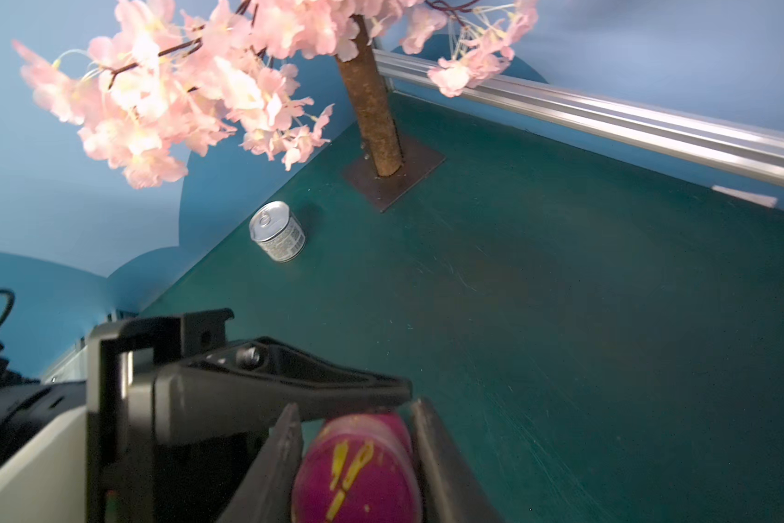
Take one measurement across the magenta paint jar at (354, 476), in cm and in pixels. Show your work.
Actual span ≈ 2.5 cm
Endpoints: (296, 476), (416, 476)
Span in the image = 416 − 296 = 120 px
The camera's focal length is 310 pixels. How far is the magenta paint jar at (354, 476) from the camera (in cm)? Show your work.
Depth = focal length × actual span ÷ span in the image = 310 × 2.5 ÷ 120 = 6.5 cm
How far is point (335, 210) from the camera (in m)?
0.560
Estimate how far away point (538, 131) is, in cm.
49.0
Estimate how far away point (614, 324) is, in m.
0.323
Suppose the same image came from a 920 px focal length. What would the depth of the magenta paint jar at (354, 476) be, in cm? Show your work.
Depth = focal length × actual span ÷ span in the image = 920 × 2.5 ÷ 120 = 19.2 cm
